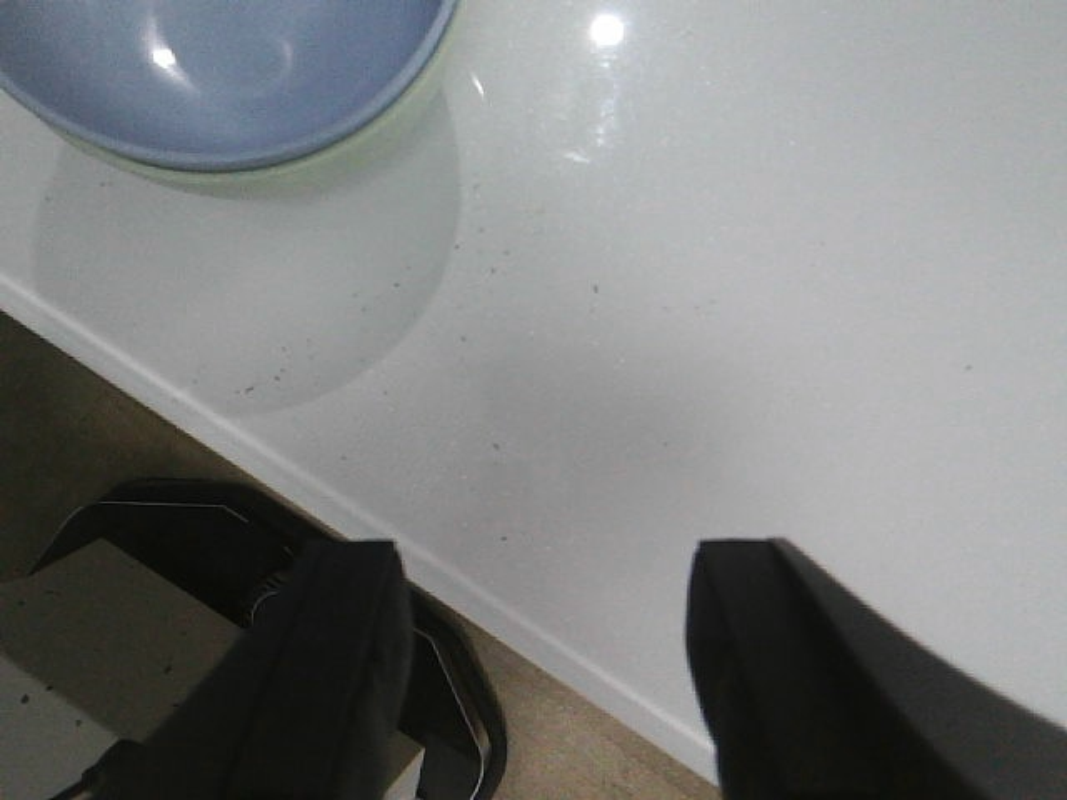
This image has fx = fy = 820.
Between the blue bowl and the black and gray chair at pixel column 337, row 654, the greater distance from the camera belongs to the blue bowl.
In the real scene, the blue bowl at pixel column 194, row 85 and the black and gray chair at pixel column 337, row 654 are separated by 0.253 metres, point to point.
